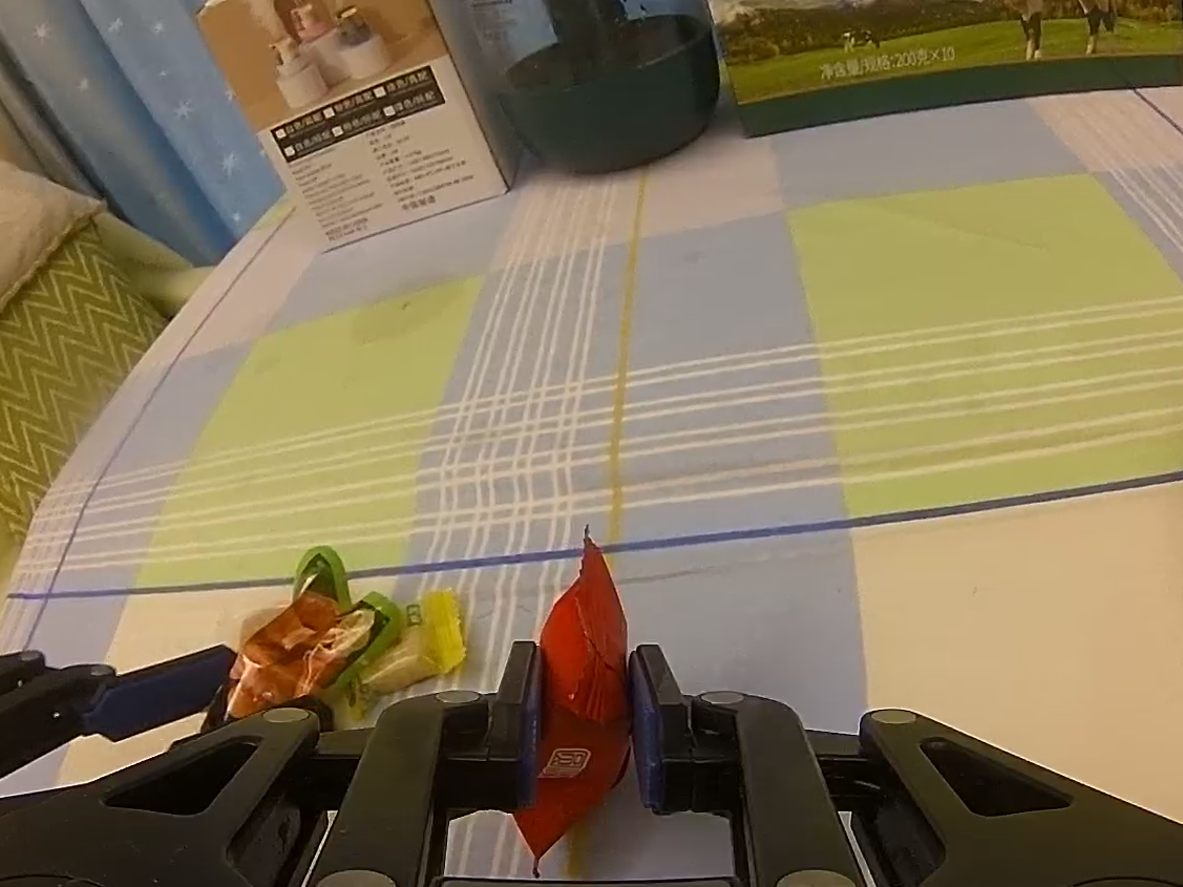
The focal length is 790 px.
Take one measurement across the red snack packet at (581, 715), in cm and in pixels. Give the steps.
True span ≈ 5.5 cm
Opposite edges: (564, 833), (604, 561)
Span in the image = √((604 − 564)² + (833 − 561)²) = 275 px
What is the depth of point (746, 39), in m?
0.355
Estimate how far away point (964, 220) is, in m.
0.289
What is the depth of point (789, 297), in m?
0.290
